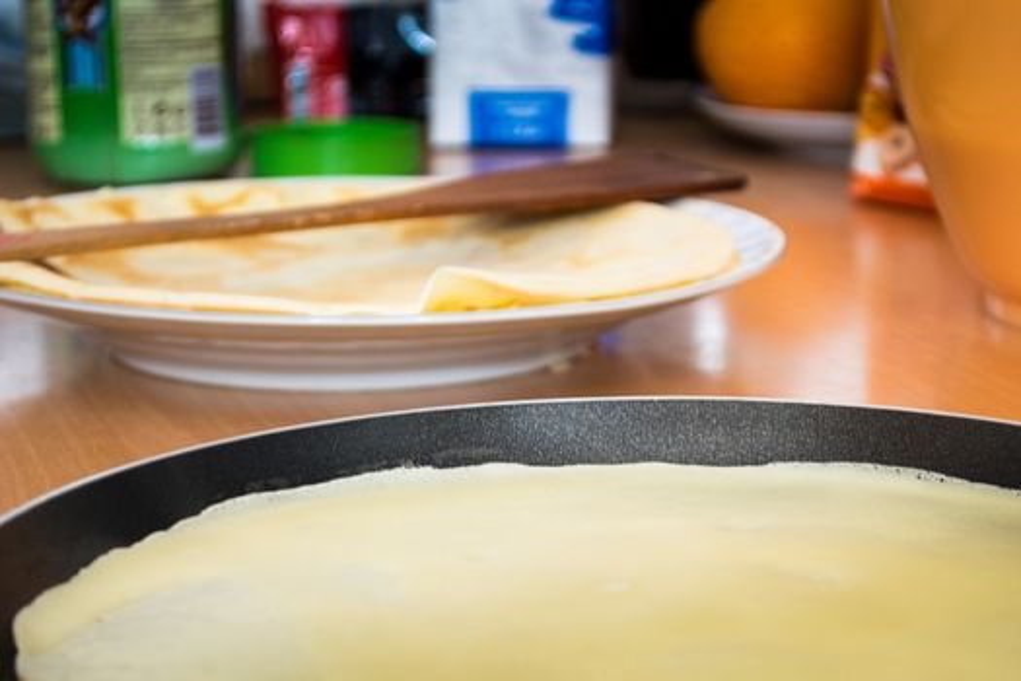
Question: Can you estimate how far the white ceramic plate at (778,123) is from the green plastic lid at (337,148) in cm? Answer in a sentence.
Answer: The estimated distance from the white ceramic plate at (778,123) to the green plastic lid at (337,148) is 28cm.

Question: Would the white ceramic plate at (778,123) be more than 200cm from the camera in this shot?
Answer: no

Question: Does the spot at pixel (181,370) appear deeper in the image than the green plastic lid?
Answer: no

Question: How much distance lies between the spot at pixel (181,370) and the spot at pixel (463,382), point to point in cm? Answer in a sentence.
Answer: A string stretched from the spot at pixel (181,370) to the spot at pixel (463,382) would measure 11cm.

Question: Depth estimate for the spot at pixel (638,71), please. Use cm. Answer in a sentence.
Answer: Measured from the camera, the spot at pixel (638,71) is 181cm away.

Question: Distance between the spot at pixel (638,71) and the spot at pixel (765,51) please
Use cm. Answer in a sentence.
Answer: The spot at pixel (765,51) lies at a distance from the spot at pixel (638,71) of about 41cm.

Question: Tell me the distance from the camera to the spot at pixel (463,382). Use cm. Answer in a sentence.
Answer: The camera is separated from the spot at pixel (463,382) by 95cm.

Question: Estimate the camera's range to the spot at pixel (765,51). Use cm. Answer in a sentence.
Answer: Looking through the camera, the spot at pixel (765,51) is about 140cm away.

